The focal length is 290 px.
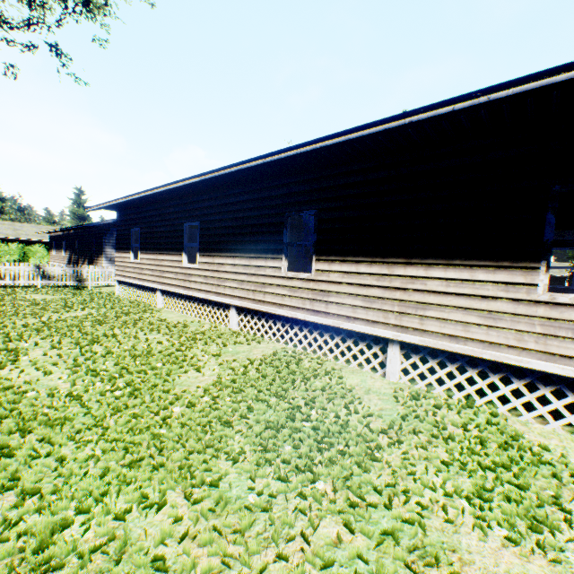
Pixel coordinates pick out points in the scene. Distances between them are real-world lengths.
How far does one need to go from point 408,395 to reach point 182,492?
3.84 metres

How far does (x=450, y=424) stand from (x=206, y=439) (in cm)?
336

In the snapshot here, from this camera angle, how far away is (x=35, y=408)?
3.84m

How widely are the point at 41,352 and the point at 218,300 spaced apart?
14.4 feet

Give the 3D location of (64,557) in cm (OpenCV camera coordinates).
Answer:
(-160, 194, 205)

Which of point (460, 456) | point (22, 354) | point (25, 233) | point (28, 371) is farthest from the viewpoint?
point (25, 233)

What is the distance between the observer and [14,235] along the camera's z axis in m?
36.0

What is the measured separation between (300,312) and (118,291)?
41.3 ft

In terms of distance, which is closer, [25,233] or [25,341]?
[25,341]

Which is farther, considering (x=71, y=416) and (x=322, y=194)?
(x=322, y=194)

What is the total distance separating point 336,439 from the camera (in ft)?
11.6

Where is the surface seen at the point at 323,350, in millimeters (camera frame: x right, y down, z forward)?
(851, 1481, 6723)

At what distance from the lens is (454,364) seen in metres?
4.93

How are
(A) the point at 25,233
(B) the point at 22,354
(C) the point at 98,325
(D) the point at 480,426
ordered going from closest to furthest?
(D) the point at 480,426
(B) the point at 22,354
(C) the point at 98,325
(A) the point at 25,233

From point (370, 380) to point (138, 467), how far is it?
408 cm

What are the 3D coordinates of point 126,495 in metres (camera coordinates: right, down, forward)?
(-1.42, 1.84, 2.54)

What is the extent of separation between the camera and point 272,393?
470cm

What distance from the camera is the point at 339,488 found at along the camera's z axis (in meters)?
2.81

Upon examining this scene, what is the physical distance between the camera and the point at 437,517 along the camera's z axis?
2.58m

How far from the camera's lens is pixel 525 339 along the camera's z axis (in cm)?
424

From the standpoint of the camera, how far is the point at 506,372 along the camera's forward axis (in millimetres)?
4461

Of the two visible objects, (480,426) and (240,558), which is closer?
(240,558)

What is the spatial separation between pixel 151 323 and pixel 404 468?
26.3ft
